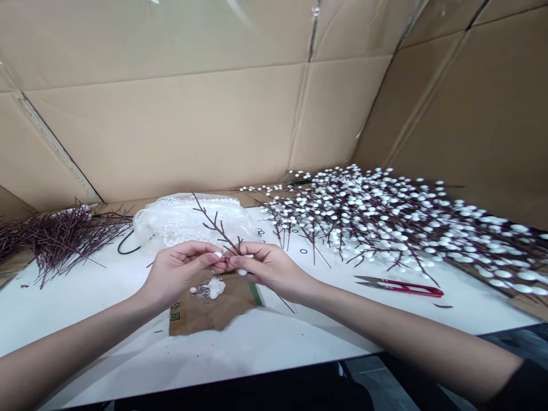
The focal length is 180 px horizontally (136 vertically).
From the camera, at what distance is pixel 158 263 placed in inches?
7.63

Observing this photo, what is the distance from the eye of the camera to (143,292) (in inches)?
6.78

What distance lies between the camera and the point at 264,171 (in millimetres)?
675

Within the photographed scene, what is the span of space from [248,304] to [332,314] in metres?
0.12

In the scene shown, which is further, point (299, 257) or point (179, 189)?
point (179, 189)

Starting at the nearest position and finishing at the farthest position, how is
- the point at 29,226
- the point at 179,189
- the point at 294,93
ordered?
1. the point at 29,226
2. the point at 294,93
3. the point at 179,189

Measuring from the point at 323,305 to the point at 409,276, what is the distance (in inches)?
8.70

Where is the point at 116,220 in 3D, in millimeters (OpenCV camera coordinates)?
(-445, 60, 408)

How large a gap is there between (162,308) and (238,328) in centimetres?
12.7

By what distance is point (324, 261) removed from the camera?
392 mm

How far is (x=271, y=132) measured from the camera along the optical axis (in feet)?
1.94

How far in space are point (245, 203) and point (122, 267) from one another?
0.40m

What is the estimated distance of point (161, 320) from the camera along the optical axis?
0.23 m

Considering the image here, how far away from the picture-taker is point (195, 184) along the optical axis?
0.61 m

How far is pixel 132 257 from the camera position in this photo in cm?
31.9

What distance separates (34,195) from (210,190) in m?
0.58

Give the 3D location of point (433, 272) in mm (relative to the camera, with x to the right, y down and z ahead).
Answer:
(254, 151, 412)

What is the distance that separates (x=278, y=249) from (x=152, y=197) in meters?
0.54

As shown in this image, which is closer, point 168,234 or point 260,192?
point 168,234

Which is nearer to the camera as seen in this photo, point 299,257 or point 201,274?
point 201,274

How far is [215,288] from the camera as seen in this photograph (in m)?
0.29

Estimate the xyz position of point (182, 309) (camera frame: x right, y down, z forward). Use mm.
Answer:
(-138, 217, 250)

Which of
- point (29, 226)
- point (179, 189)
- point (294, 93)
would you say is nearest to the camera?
point (29, 226)
